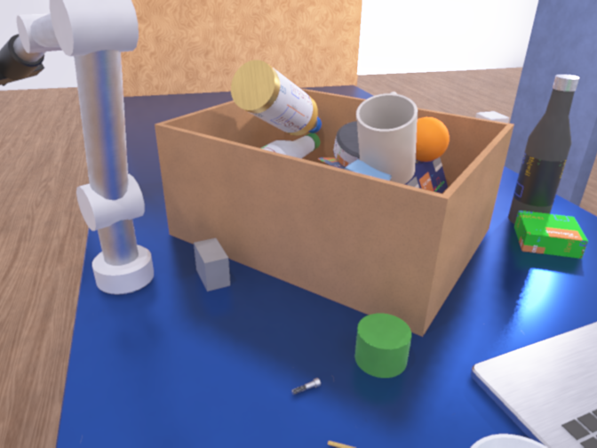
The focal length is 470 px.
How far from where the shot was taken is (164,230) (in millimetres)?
723

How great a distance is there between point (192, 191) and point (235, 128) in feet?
0.55

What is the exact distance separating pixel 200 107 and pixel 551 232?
100.2 centimetres

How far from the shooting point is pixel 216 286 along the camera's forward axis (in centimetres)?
59.3

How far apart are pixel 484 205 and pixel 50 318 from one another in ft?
4.81

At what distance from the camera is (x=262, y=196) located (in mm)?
574

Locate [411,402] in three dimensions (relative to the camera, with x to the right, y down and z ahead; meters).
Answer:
(0.107, 0.169, 0.443)

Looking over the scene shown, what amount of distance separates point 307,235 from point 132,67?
3.627ft

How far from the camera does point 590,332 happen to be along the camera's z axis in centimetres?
51.3

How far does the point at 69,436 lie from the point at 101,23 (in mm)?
357

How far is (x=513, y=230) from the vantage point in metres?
0.74

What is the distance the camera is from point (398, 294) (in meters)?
0.52

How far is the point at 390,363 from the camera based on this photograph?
0.46m

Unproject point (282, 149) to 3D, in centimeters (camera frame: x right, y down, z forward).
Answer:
(-2.5, -11.5, 72.7)

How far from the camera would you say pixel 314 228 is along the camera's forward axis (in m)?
0.55

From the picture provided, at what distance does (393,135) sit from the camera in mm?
519

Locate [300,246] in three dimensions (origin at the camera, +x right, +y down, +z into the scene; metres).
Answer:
(0.003, 0.028, 0.572)
